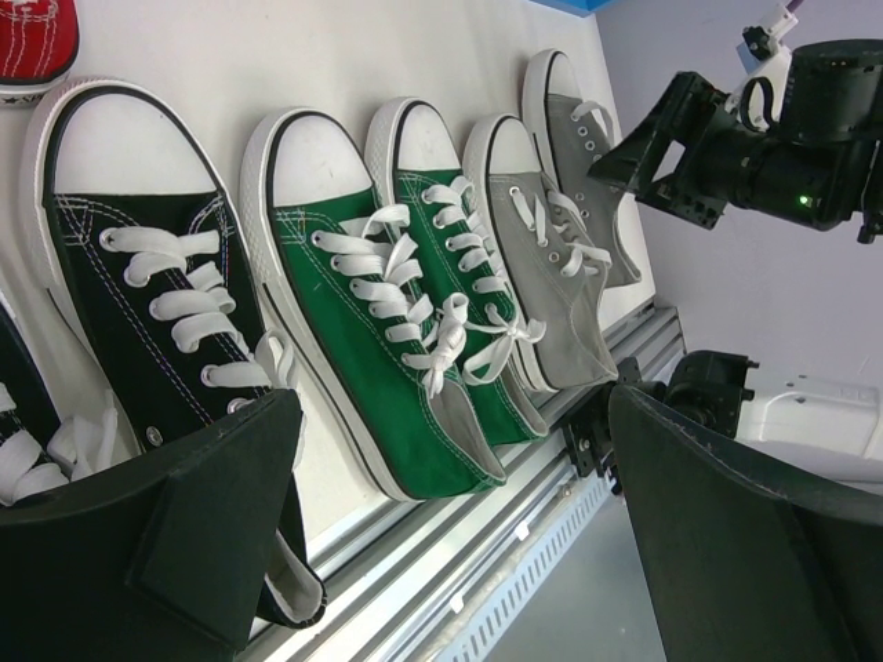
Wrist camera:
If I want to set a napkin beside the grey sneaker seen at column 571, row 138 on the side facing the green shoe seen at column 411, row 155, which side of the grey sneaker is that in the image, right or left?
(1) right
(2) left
2
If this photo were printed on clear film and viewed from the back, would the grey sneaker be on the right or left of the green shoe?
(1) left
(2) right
1
